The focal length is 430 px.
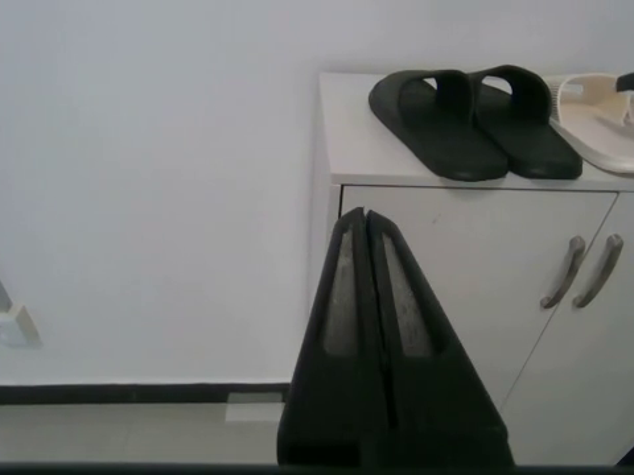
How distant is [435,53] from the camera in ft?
2.043

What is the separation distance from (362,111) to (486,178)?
17.8 centimetres

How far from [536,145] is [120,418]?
1.024 metres

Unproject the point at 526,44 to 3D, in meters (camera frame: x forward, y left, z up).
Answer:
(0.624, -0.308, 0.286)

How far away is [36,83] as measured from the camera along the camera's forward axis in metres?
0.609

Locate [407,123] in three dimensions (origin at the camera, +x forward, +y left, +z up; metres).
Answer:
(0.421, -0.088, 0.112)

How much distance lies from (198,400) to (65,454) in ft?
0.927

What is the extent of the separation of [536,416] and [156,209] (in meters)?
0.692

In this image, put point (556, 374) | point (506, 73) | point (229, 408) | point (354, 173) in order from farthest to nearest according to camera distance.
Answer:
point (229, 408) → point (556, 374) → point (506, 73) → point (354, 173)

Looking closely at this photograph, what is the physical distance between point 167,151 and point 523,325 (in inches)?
22.15

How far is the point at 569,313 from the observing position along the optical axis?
498 millimetres

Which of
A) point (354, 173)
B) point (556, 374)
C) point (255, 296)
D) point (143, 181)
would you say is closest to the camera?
point (354, 173)

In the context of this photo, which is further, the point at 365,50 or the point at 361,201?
the point at 365,50

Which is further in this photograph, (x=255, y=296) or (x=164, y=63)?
(x=255, y=296)

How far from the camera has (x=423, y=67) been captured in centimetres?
63.3

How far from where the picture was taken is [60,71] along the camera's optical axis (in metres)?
0.602

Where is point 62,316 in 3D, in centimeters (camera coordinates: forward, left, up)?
(85.5, 50.5, -15.6)

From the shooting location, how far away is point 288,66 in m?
0.618

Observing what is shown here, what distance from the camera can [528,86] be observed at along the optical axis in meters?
0.460

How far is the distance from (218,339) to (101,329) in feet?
0.775

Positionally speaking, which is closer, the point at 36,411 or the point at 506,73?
the point at 506,73

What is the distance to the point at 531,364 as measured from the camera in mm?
555

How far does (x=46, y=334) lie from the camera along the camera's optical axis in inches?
34.86
